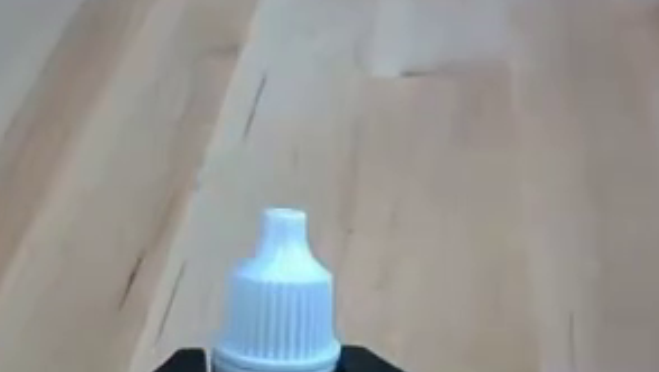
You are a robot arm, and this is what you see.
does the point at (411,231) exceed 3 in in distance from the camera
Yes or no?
yes
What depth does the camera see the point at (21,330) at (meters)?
0.170 m
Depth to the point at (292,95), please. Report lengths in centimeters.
24.3 cm
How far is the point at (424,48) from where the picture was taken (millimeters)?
259 mm
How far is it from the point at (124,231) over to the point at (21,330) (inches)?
1.6 in
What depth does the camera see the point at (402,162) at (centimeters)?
21.4 cm
